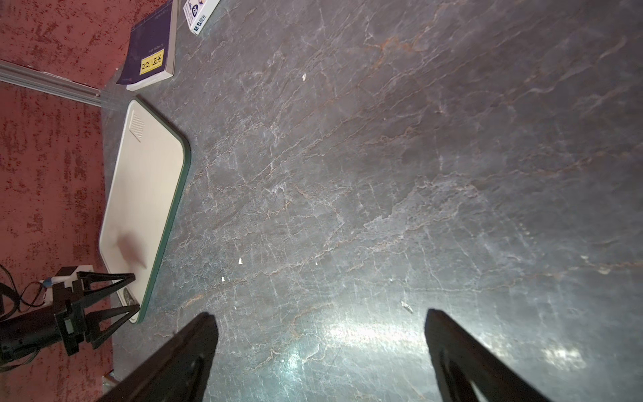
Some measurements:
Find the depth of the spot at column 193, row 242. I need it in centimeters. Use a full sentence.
The spot at column 193, row 242 sits 38.1 centimeters from the camera.
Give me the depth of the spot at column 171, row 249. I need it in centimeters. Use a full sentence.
The spot at column 171, row 249 sits 42.0 centimeters from the camera.
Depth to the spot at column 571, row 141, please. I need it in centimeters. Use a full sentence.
The camera depth at the spot at column 571, row 141 is 15.1 centimeters.
